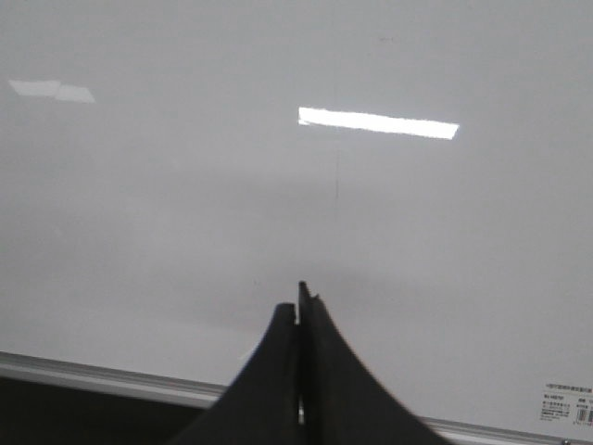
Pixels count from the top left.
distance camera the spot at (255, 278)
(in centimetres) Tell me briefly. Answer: About 33.0 centimetres from the camera.
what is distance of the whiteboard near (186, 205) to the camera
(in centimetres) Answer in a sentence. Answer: That's 32.5 centimetres.
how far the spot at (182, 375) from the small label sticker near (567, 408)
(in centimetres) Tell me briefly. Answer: Estimated: 28.2 centimetres.
